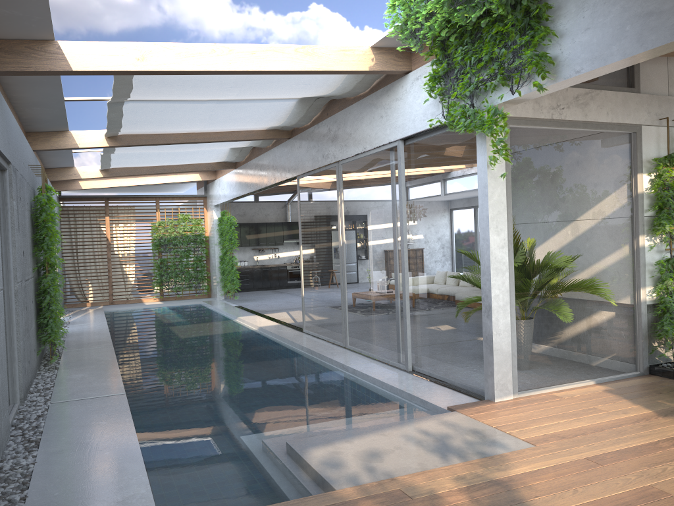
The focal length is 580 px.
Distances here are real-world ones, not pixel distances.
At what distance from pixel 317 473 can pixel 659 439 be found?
8.31 feet

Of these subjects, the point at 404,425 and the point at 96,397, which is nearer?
the point at 404,425

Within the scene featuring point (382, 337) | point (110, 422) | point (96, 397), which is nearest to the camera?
point (110, 422)

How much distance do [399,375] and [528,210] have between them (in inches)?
94.8

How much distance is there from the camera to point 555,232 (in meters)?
5.76

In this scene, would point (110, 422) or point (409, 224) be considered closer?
point (110, 422)

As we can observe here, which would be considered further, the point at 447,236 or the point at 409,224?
the point at 409,224

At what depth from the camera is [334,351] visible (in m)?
8.37

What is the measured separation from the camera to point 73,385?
6824 millimetres

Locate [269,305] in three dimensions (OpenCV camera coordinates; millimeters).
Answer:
(-1726, 1339, 14935)

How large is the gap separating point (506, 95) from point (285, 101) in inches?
164

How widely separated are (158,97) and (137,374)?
3.53m

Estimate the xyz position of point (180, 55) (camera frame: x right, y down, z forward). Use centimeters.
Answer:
(-148, -188, 554)

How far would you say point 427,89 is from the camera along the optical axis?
234 inches

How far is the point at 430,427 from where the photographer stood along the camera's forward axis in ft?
15.7

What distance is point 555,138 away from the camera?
576cm

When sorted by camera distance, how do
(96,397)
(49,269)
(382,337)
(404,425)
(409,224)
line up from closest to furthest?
(404,425) < (96,397) < (409,224) < (382,337) < (49,269)

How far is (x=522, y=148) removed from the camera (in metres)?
5.60

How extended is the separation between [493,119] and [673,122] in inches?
106

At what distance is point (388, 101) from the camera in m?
7.04

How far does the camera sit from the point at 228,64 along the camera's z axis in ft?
18.8

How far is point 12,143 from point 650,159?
677 centimetres

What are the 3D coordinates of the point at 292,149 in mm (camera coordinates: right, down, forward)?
(-785, -1832, 10317)
